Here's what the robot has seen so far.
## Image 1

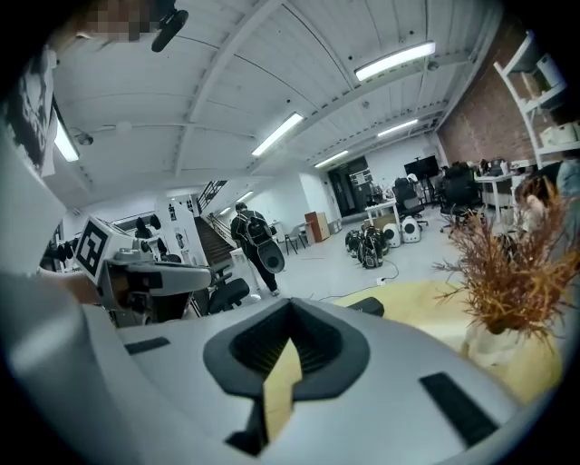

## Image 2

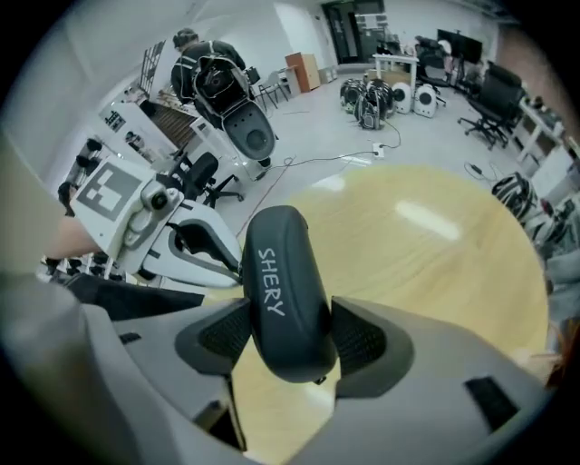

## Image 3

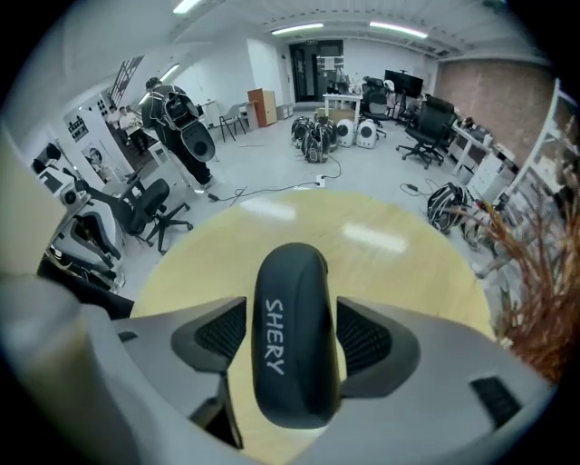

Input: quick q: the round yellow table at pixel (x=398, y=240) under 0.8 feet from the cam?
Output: Yep.
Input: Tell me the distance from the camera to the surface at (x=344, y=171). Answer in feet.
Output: ~4.9 feet.
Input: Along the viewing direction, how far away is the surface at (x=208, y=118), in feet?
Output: ~9.5 feet.
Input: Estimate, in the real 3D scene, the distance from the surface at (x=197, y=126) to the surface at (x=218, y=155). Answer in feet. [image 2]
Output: ~2.1 feet.
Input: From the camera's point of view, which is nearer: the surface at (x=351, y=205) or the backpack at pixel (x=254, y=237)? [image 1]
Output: The backpack at pixel (x=254, y=237).
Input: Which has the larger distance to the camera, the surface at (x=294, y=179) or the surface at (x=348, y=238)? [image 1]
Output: The surface at (x=294, y=179).
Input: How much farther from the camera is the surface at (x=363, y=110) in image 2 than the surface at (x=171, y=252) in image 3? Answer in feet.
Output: 2.9 feet.
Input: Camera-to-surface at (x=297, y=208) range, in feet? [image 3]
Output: ~0.7 feet.
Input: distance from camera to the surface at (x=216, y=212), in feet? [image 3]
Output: ~4.5 feet.
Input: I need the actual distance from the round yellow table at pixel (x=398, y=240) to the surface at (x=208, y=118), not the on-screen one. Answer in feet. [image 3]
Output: ~15.8 feet.
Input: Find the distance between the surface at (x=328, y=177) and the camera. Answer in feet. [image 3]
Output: ~4.7 feet.
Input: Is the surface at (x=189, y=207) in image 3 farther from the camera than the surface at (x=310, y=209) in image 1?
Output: Nope.
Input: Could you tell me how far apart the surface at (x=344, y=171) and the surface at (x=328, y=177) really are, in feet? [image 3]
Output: ~0.9 feet.
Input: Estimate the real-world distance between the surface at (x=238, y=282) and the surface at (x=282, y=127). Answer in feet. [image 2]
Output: ~7.8 feet.
